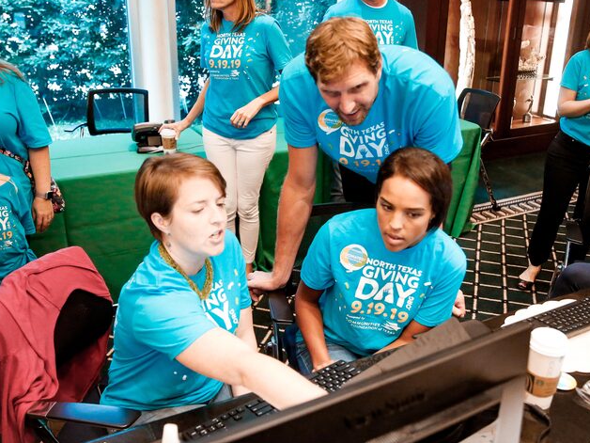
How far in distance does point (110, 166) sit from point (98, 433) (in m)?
1.57

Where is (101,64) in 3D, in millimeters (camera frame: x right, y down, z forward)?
(-1370, -1115, 4180)

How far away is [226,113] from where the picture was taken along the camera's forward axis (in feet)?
9.63

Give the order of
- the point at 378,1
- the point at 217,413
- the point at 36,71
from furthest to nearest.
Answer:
the point at 36,71, the point at 378,1, the point at 217,413

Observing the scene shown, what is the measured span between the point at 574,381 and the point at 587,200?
1343 mm

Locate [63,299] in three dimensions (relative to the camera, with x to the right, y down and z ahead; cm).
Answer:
(-60, 20, 153)

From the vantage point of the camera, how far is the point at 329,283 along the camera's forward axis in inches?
71.5

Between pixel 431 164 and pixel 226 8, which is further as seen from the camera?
pixel 226 8

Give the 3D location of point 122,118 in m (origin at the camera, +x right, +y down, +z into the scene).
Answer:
(-1.20, -0.71, 4.08)

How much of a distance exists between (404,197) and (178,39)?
10.4ft

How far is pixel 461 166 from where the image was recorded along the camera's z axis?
3.68 m

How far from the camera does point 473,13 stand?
4.93 meters

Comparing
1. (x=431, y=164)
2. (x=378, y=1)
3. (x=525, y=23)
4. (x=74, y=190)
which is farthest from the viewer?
(x=525, y=23)

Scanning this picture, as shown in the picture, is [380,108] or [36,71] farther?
[36,71]

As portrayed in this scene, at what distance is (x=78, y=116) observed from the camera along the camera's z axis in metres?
4.27

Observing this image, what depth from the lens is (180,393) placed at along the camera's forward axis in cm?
151

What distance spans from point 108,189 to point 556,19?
4688 mm

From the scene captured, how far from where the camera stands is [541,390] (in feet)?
4.14

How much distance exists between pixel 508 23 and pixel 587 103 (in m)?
2.44

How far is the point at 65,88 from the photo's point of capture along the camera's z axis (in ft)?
13.5

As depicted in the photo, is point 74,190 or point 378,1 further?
point 378,1

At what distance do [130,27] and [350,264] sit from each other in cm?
311

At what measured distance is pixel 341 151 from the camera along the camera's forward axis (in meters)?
2.08
